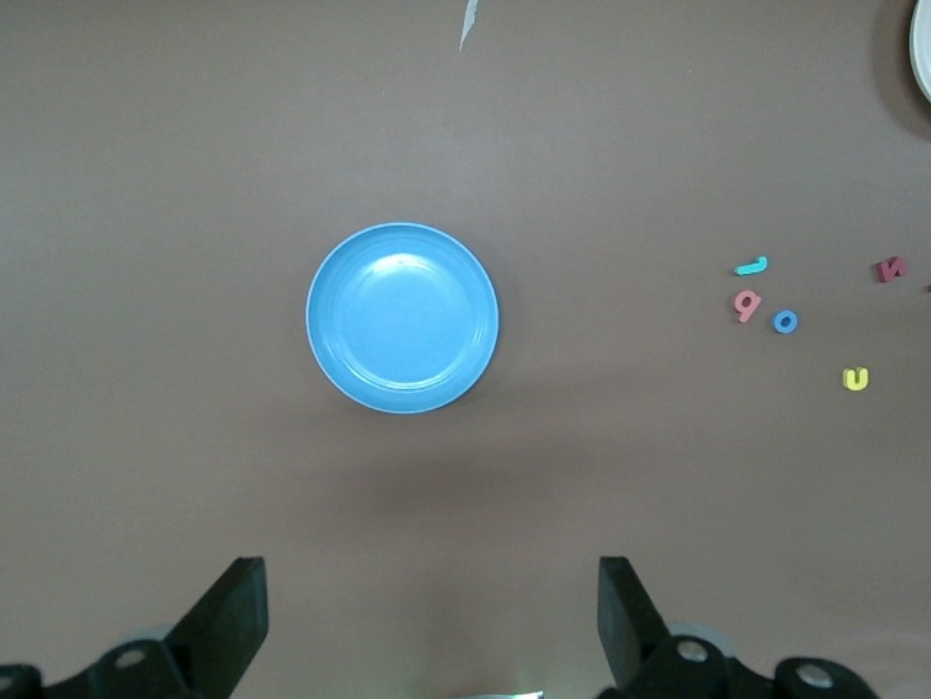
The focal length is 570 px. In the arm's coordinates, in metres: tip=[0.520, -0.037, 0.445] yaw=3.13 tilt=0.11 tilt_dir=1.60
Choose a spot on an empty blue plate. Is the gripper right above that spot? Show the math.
Empty blue plate: at (402, 316)
Going straight down, the gripper lands at: (458, 331)
Error right in the picture ~ -0.059 m
Error up in the picture ~ 0.017 m
Picture right, in the arm's axes = (cos(yaw), sin(yaw)) = (cos(3.13), sin(3.13)) = (-1.000, 0.012)
Picture up, in the arm's axes = (-sin(yaw), cos(yaw)) = (-0.012, -1.000)
Move = error right * picture right + error up * picture up = -0.059 * (-1.000, 0.012) + 0.017 * (-0.012, -1.000) = (0.059, -0.018) m
Target = tip + move = (0.520, -0.037) + (0.059, -0.018) = (0.579, -0.055) m
Length of the move = sqrt(0.059**2 + (-0.018)**2) = 0.062 m
Lined up (within 0.02 m)? 0.062 >= 0.02, so no
